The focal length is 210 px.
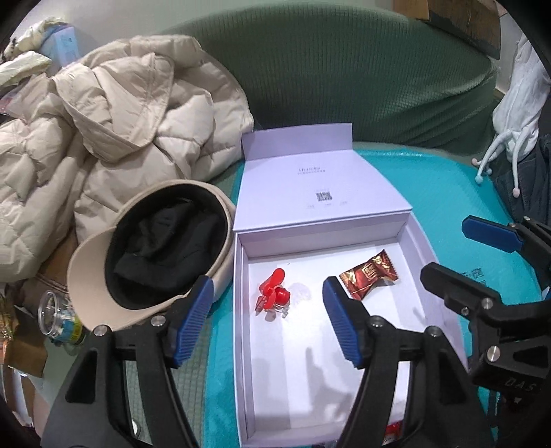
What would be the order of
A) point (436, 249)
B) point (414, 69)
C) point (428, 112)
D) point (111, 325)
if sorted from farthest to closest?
1. point (428, 112)
2. point (414, 69)
3. point (436, 249)
4. point (111, 325)

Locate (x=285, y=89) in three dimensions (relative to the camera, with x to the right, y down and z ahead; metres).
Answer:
(0.034, -0.269, 0.371)

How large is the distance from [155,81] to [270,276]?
37.7cm

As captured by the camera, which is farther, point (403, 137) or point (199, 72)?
point (403, 137)

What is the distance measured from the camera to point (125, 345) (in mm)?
61

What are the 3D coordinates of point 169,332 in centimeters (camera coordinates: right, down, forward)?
(-3.9, 4.3, 6.8)

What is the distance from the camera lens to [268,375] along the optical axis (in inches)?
7.01

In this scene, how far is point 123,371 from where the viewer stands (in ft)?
0.19

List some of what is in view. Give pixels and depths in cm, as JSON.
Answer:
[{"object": "red mini fan", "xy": [272, 298], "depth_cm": 21.4}, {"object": "white box", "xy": [241, 345], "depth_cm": 17.3}]

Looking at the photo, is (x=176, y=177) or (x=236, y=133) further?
(x=236, y=133)

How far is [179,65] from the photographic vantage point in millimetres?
290

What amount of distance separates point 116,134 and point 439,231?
0.51 meters

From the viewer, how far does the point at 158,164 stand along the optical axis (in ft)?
0.96

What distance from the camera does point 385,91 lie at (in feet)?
1.11

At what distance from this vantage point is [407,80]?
0.994ft

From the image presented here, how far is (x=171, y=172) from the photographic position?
0.991ft

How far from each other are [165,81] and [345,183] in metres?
0.35

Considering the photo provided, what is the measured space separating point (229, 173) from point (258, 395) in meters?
0.36
